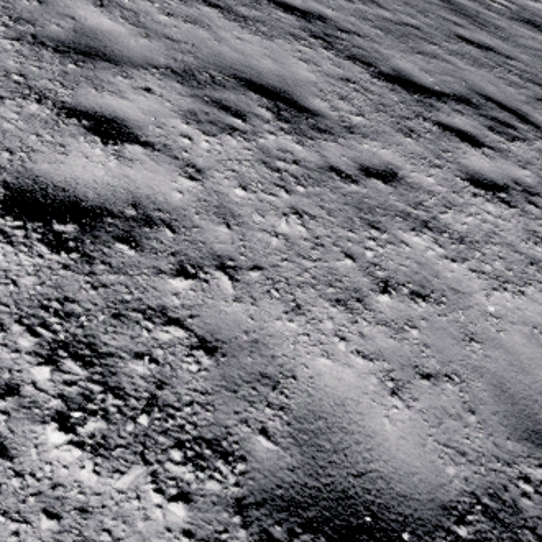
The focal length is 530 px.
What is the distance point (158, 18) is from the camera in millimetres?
5471

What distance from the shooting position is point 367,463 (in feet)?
8.13

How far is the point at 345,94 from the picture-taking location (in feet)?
18.7

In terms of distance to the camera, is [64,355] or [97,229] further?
[97,229]

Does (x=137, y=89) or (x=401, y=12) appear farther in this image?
(x=401, y=12)

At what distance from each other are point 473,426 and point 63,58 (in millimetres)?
4026

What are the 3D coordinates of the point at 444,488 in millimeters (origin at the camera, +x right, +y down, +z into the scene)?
(809, 1008, 2528)

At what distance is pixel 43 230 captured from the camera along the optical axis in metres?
2.82

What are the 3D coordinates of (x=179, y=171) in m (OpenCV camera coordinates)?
(-0.64, -0.70, 3.62)

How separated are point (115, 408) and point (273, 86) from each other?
3.90 meters

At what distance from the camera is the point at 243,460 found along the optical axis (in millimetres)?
2285

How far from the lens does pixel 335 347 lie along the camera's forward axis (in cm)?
293

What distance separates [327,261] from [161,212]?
3.65ft

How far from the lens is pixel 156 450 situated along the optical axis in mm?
2187

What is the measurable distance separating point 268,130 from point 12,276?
262 cm

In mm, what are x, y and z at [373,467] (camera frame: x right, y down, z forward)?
(471, 894, 2478)

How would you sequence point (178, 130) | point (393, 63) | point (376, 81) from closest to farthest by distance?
point (178, 130), point (376, 81), point (393, 63)

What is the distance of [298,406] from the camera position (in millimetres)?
2573

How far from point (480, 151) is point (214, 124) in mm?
3182

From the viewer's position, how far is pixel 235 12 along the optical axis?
6.46 meters

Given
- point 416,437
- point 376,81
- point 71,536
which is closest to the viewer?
point 71,536

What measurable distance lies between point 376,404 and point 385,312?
27.9 inches

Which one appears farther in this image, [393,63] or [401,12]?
[401,12]
